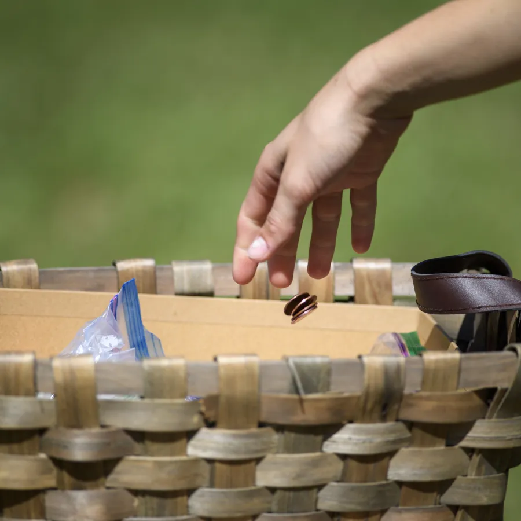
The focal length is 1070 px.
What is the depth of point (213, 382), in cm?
49.7
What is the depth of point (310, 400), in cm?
50.0
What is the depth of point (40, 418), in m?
0.497
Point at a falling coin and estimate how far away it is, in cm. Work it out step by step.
Pixel: (300, 306)
Endpoints: (287, 315), (316, 296)
Apparent span = √((316 − 287)² + (315 − 296)²) = 35 px
True span ≈ 1.9 cm
Depth = focal length × true span / apparent span = 1070 × 1.9 / 35 = 58.1 cm
